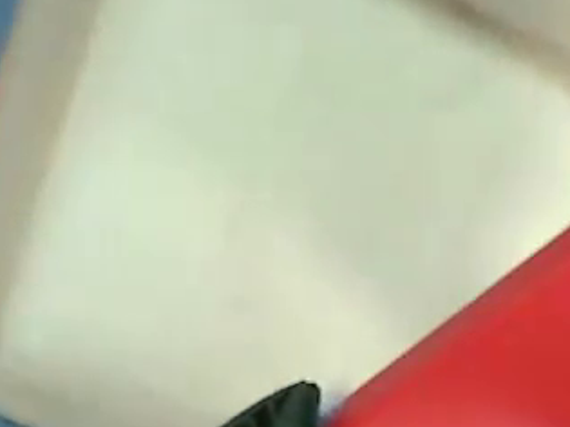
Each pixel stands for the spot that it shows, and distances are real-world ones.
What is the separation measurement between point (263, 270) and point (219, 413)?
0.108ft

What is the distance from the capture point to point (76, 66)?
0.151 metres

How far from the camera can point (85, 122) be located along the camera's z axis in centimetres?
15.5

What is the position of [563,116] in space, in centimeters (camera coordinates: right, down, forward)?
(4.9, -1.7, 14.0)

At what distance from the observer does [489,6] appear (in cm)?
13.5

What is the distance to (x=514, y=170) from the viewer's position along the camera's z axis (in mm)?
144

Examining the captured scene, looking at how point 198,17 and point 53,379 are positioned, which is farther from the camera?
point 53,379

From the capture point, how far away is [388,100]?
14.5 centimetres

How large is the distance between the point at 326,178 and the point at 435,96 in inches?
0.97

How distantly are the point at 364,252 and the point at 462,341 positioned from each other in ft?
0.178

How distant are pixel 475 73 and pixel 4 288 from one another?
0.097m

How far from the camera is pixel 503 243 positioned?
14.9 centimetres

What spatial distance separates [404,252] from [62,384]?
7.3 centimetres

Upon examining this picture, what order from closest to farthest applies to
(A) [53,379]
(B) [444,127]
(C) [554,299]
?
(C) [554,299], (B) [444,127], (A) [53,379]

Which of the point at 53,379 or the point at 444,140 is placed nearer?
the point at 444,140

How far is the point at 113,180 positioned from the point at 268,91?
34 millimetres

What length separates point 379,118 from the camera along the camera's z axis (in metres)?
0.146

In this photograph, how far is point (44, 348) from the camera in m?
0.171

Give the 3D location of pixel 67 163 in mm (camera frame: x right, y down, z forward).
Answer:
(-39, -9, 158)

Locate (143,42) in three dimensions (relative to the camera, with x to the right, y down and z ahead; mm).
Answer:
(-24, -29, 149)

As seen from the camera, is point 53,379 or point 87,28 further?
point 53,379

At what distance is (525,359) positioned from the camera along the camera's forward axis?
0.331ft

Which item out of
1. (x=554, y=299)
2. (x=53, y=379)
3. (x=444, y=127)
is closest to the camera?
(x=554, y=299)
